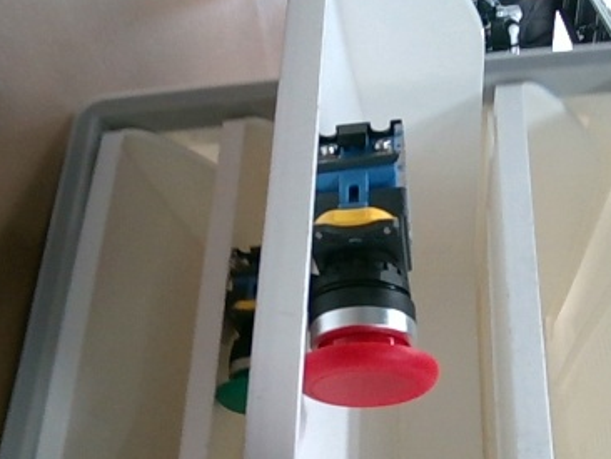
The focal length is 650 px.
The z-distance from the camera to the spot at pixel (580, 276) is 42.4 cm.
In this photo, of the spot at pixel (504, 314) and the spot at pixel (601, 129), the more distant one is the spot at pixel (601, 129).
Looking through the camera, the spot at pixel (79, 127) is about 33.9 cm away.
